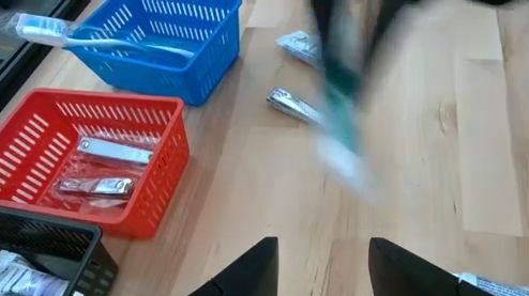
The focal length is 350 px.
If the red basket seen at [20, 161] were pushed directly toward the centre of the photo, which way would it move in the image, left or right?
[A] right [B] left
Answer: A
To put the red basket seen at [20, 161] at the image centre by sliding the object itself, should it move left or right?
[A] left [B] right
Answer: B
